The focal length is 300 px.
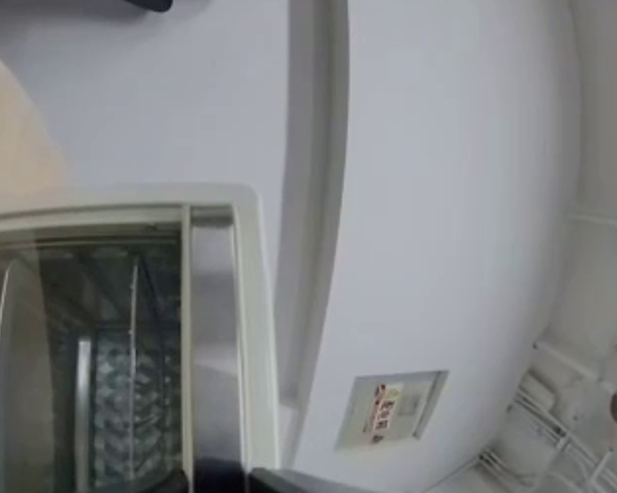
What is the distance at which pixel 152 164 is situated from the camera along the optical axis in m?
0.91

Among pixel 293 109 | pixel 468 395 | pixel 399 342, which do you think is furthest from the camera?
pixel 468 395

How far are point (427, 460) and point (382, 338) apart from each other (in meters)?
1.07

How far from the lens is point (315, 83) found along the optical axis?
110.2 centimetres

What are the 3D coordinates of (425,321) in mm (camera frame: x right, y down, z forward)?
(514, 297, 1296)

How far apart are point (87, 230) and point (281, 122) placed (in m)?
1.01

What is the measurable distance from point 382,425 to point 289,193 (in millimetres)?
1179

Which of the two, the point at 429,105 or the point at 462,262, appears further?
the point at 462,262

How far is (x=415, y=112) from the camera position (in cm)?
112.7

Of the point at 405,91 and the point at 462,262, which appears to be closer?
the point at 405,91

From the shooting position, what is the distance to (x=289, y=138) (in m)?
1.09

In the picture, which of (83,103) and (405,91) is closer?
(83,103)

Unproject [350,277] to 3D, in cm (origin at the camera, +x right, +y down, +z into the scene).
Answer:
(15.3, 10.9, 111.0)

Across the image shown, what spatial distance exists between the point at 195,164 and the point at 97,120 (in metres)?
0.36

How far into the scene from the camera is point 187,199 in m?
0.17

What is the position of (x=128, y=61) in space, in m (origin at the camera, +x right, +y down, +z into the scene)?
(-0.526, -0.655, 0.840)

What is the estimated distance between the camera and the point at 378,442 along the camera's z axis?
1.38 m

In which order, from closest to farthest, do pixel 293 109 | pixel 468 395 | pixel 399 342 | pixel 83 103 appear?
pixel 83 103
pixel 293 109
pixel 399 342
pixel 468 395

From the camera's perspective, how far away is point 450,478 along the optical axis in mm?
1719

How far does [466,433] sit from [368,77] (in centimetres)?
196.1

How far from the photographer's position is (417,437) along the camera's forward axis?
1487 millimetres

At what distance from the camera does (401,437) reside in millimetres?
1442

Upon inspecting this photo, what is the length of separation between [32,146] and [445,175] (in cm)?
127.6
